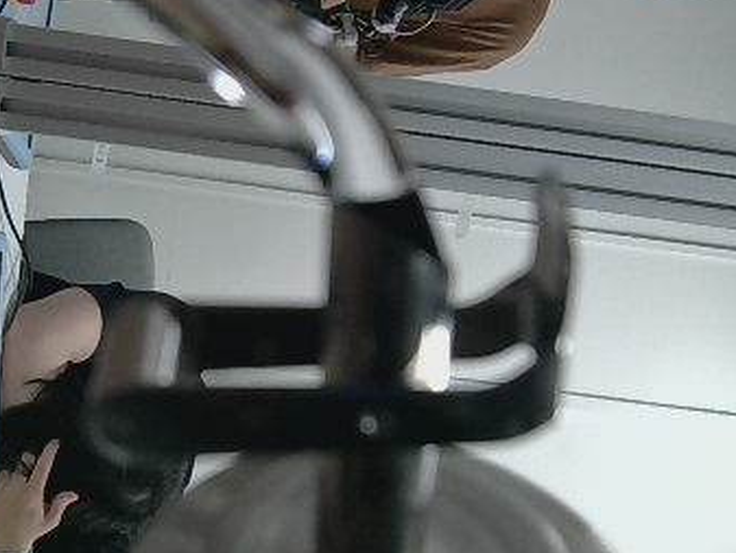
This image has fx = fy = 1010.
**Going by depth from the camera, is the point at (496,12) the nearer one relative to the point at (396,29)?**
No.

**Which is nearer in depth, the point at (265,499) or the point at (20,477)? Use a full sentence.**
In this photo, of the point at (265,499) and the point at (20,477), the one closer to the camera is the point at (265,499).

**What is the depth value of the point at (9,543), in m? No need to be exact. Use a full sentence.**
The camera depth at the point at (9,543) is 1.20m.

